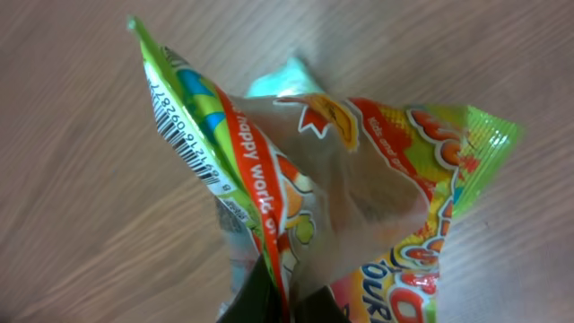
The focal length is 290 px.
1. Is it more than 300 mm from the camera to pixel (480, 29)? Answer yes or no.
no
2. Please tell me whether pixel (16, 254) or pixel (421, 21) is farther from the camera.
pixel (16, 254)
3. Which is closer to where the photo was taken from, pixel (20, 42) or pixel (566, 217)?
pixel (566, 217)
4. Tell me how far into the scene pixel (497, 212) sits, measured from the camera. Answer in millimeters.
265
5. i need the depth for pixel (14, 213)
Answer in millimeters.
361
